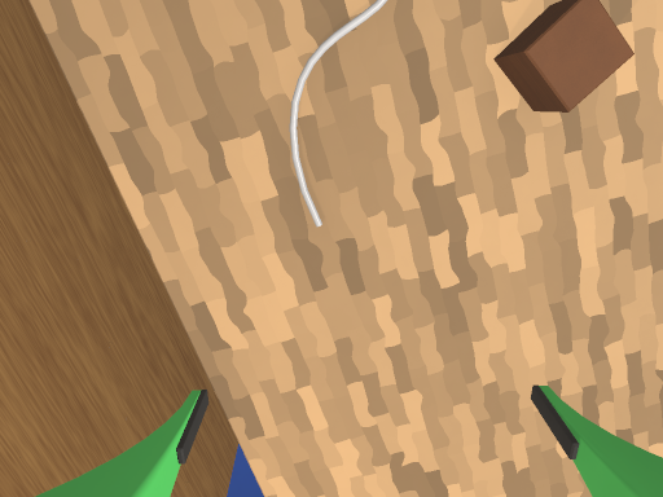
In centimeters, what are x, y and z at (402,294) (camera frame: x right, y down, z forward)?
(6.9, 4.5, 42.6)

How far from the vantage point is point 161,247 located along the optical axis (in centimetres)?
40.2

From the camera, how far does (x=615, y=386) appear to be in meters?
0.470

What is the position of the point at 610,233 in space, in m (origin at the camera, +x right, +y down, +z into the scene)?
(0.267, -0.014, 0.414)

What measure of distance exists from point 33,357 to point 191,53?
0.477 m

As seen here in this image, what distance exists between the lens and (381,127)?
1.231 feet

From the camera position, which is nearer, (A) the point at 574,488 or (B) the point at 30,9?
(A) the point at 574,488

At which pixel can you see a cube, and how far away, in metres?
(563, 55), 0.308 metres

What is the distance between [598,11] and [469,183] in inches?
6.03

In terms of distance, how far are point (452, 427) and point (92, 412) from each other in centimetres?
53.2

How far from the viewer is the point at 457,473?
500mm

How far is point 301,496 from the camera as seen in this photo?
0.502 meters

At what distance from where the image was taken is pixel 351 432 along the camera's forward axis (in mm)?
477

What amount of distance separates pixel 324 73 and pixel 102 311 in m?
0.616

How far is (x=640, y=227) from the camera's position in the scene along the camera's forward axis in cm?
41.3

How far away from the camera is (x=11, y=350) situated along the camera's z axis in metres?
0.550

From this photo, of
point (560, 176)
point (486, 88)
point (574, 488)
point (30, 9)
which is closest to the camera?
point (486, 88)
